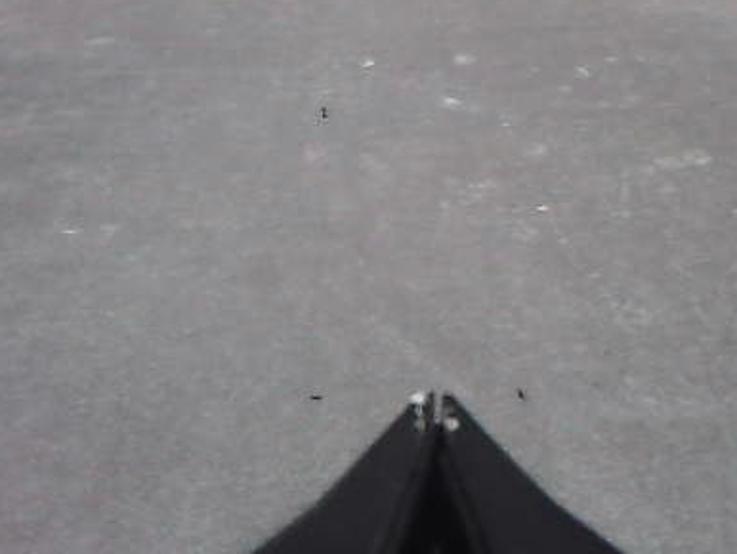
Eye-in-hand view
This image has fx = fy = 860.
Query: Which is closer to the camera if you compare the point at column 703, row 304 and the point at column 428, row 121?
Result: the point at column 703, row 304
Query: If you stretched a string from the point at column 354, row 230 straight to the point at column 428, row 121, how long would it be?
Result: roughly 12.6 centimetres
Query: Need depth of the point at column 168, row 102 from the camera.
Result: roughly 53.3 centimetres
